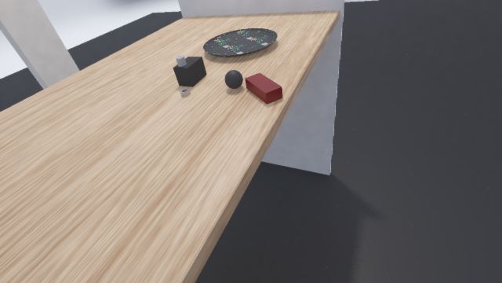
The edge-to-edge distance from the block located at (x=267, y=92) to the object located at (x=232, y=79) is 7 mm.
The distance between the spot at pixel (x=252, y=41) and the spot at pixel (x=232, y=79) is 298 mm.
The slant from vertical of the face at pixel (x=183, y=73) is 1°.
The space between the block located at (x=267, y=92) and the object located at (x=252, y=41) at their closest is 145 mm.
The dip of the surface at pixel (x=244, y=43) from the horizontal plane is 0°.
